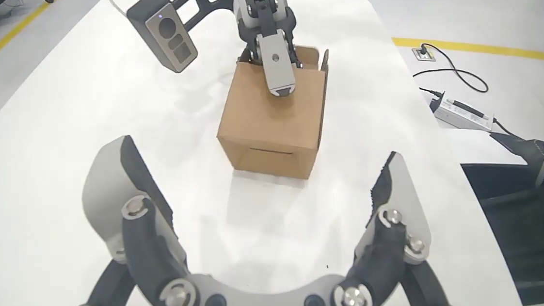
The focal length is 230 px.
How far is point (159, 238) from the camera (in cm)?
7.3
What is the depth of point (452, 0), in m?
1.920
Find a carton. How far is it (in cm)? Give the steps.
Position in the image: (273, 117)
Opposite edges: (226, 101), (323, 116)
Apparent size = √((323 - 226)² + (116 - 101)²) = 98 px
Real size ≈ 8.3 cm
Distance from the camera = focal length × real size / apparent size = 230 × 8.3 / 98 = 19.5 cm
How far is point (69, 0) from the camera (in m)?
1.807
